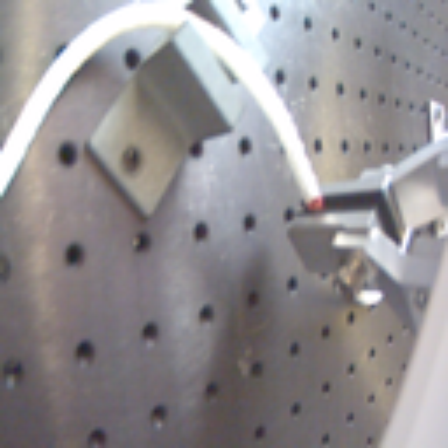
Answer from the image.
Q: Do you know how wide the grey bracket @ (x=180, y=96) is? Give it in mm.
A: approximately 27 millimetres
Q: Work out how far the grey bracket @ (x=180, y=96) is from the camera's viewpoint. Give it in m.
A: approximately 0.118 metres
